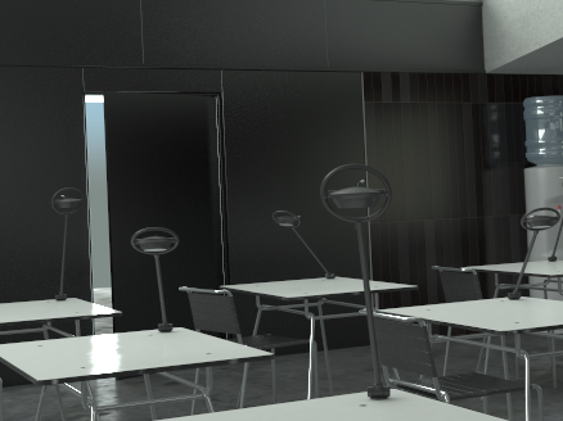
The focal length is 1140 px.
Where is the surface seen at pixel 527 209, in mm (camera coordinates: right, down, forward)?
(1858, -3, 8494)

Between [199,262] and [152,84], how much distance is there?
1.23 metres

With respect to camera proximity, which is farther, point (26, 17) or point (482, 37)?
point (482, 37)

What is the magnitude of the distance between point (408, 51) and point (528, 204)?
1469mm

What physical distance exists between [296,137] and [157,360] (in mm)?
4642

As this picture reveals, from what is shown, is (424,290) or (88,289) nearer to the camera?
(88,289)

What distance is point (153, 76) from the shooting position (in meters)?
7.58

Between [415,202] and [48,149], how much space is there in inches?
106

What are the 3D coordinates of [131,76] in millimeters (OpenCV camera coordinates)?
(-970, -878, 7524)

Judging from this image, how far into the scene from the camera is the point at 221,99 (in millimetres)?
7785

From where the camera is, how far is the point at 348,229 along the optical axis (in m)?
8.15

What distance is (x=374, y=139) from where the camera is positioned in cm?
822

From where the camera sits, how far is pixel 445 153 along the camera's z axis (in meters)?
8.46

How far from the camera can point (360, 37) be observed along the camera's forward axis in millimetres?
8190

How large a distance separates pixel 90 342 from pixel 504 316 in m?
1.47

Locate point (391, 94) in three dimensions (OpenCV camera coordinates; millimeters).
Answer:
(803, -851, 8277)

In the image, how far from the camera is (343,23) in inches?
320

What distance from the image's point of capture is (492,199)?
8.63 metres

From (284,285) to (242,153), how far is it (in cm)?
207

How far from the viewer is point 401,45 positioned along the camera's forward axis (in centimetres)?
833
